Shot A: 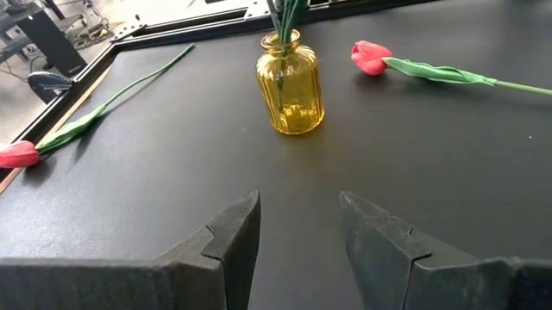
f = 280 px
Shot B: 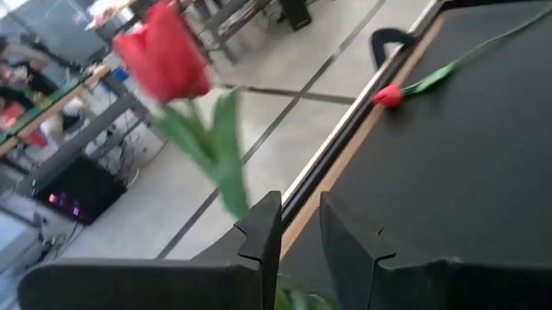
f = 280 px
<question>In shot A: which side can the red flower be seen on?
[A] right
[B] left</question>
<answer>A</answer>
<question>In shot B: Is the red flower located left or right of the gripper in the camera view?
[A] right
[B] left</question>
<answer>A</answer>
